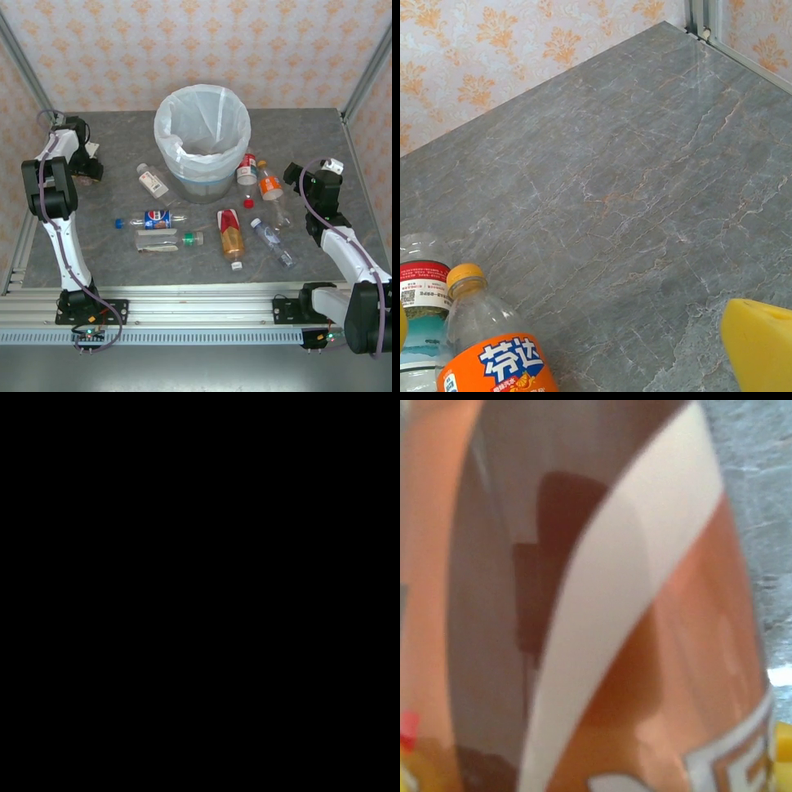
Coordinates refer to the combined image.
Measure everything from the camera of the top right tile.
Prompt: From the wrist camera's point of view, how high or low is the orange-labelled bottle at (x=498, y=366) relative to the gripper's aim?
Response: 10.0 centimeters down

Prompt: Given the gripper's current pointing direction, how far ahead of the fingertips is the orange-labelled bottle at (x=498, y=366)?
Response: 5.4 centimeters

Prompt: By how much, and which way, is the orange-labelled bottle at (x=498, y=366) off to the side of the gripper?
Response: 3.8 centimeters left

